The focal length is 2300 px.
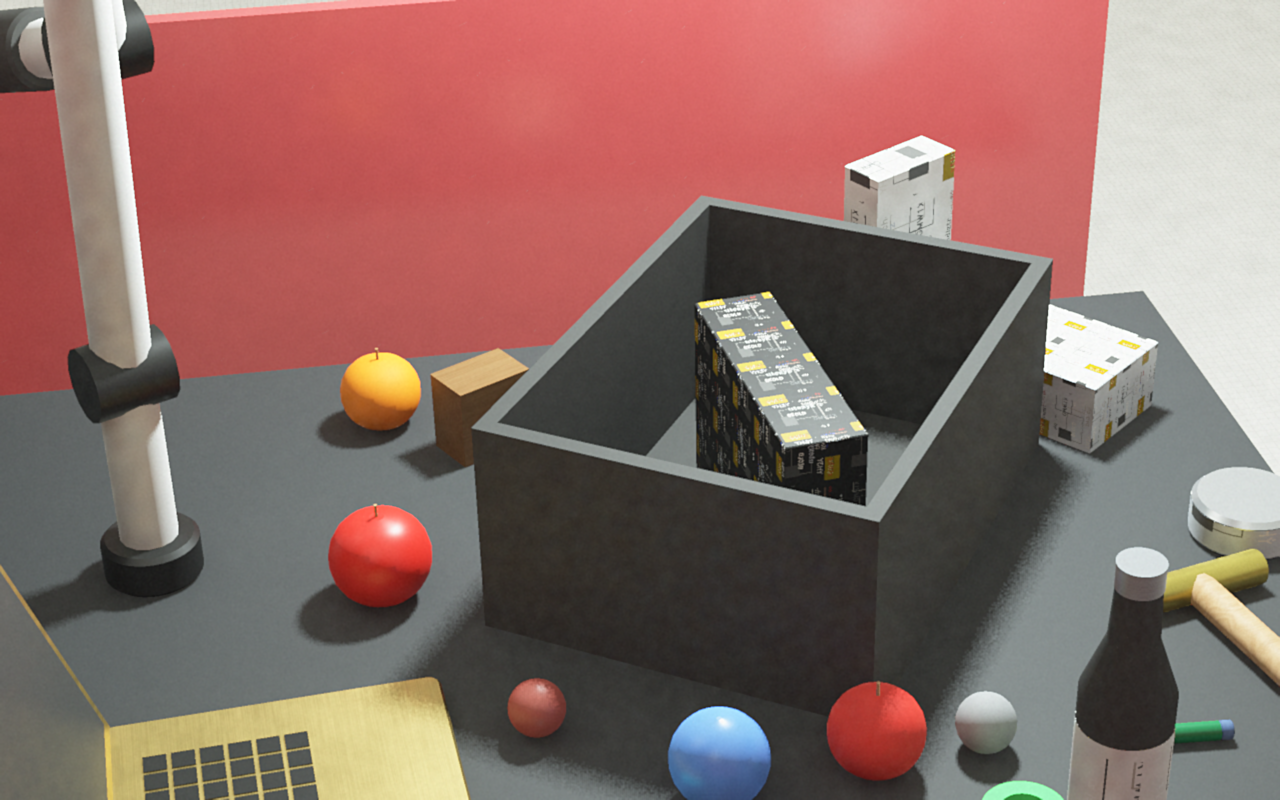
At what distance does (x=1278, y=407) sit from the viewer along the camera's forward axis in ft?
10.15

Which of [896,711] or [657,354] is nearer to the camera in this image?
[896,711]

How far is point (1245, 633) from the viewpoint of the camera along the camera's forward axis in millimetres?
1624

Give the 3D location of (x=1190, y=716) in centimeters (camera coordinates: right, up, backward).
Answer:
(37.8, -21.7, -158.0)

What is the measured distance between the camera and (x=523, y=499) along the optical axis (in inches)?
63.47

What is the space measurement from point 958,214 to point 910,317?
0.41m

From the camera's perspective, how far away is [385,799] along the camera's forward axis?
1.51m

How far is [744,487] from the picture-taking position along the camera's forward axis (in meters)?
1.53

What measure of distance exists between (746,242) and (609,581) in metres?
0.40

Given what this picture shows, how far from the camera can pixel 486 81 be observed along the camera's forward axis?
210.9cm

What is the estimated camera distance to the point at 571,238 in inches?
86.74

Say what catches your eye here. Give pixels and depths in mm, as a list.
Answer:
- hammer [1224,607]: 1647 mm

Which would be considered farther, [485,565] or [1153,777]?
[485,565]

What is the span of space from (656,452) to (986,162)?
545 millimetres

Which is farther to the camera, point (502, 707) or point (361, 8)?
point (361, 8)

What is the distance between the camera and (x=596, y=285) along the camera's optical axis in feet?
7.33

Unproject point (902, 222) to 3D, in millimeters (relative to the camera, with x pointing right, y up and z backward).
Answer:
(221, 149, -1934)

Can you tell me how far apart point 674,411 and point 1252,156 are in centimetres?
213.5
